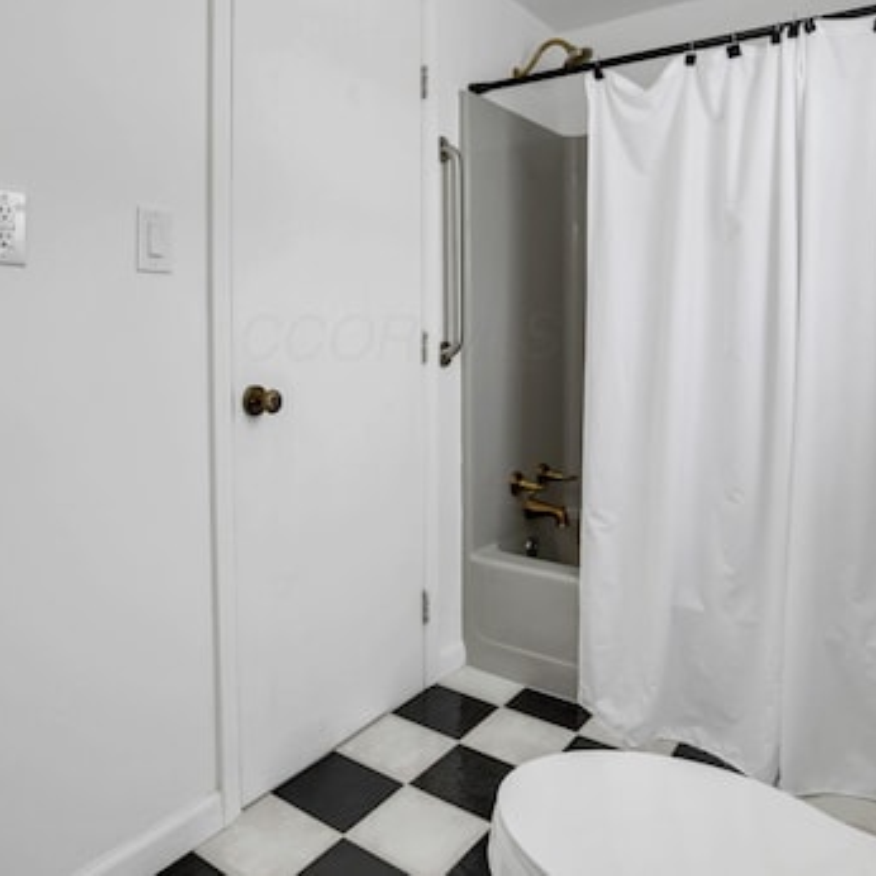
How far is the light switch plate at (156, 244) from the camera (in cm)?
145.1
